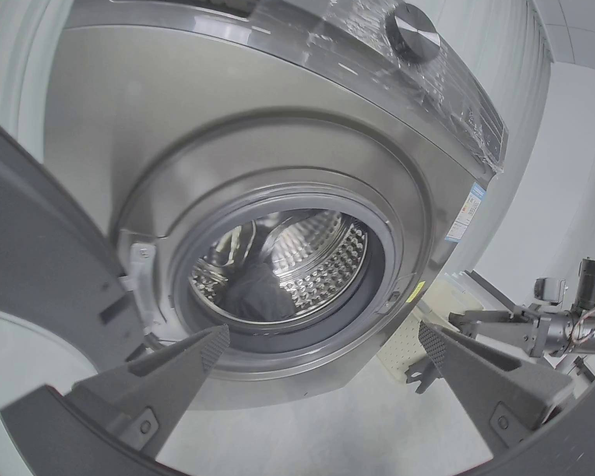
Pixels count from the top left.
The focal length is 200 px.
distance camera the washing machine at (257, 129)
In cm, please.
about 15 cm

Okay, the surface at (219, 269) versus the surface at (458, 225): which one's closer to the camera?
the surface at (458, 225)

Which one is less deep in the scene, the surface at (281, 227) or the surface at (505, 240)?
the surface at (281, 227)

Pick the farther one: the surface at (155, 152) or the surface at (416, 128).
the surface at (416, 128)

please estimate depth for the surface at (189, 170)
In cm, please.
about 15 cm

